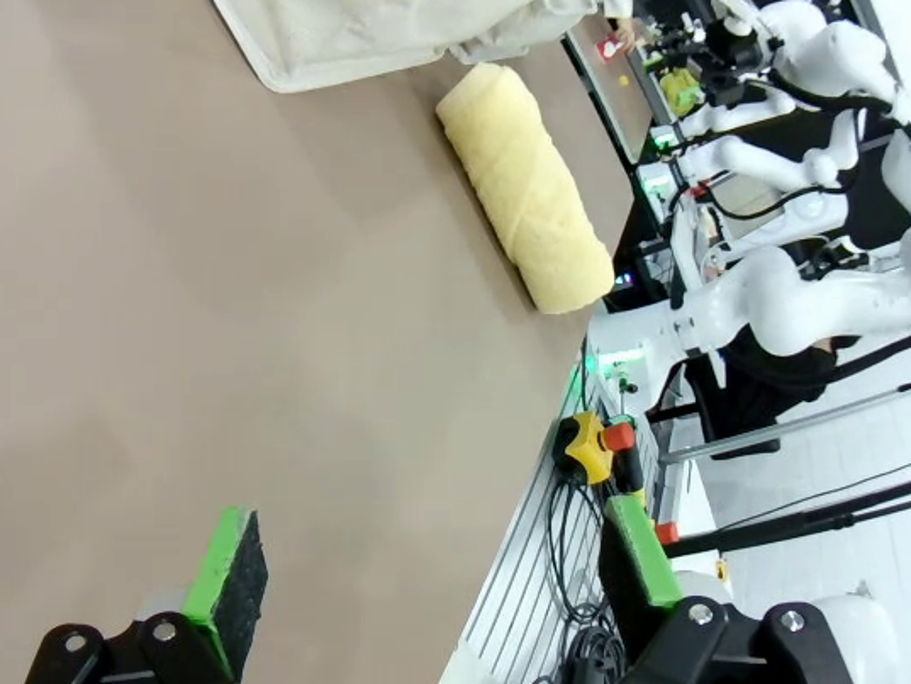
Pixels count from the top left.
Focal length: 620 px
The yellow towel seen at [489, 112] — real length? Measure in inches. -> 8.5 inches
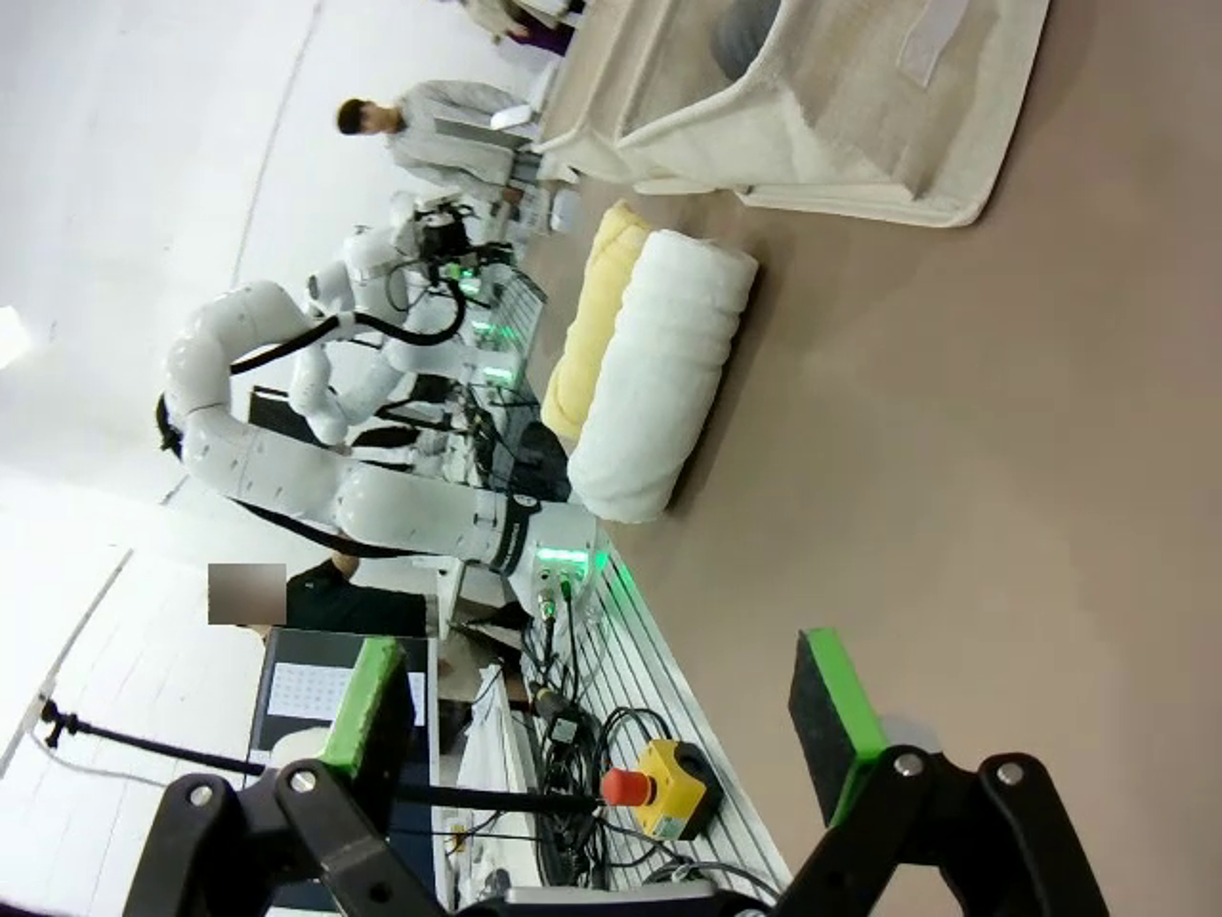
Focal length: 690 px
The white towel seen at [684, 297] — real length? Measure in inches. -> 8.0 inches
